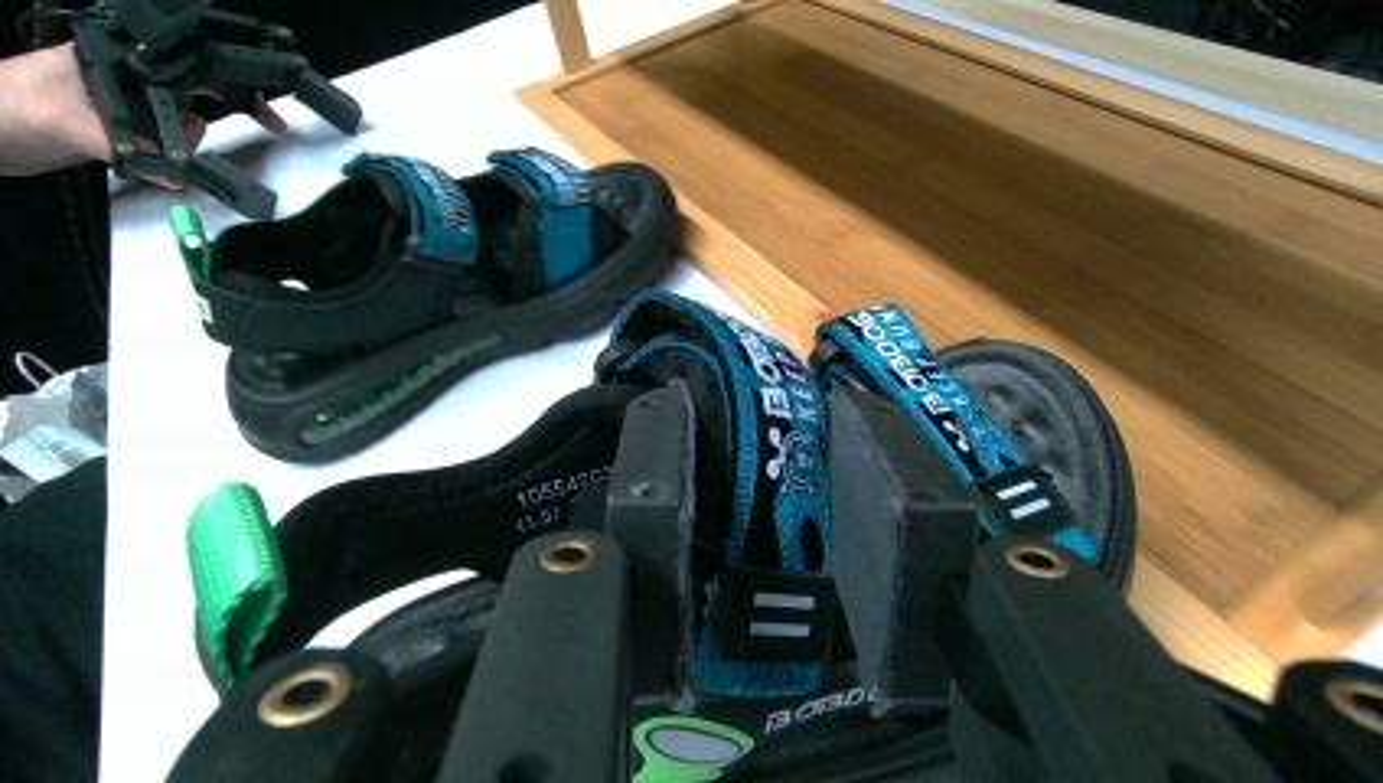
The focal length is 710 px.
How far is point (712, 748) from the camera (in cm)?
10.3
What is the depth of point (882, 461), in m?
0.080
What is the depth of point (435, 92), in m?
0.500
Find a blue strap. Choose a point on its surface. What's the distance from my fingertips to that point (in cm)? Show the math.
Where the fingertips would meet: at (746, 432), depth ≈ 11.2 cm
Blue strap: at (546, 177), depth ≈ 25.9 cm
Forward = object depth - fingertip depth = 25.9 - 11.2 = 14.7 cm
Right of the fingertips ≈ -6.1 cm
Down from the fingertips ≈ -8.4 cm
Straight-line distance = √(forward² + right² + down²) = √(14.7² + (-6.1)² + (-8.4)²) = 18.0 cm
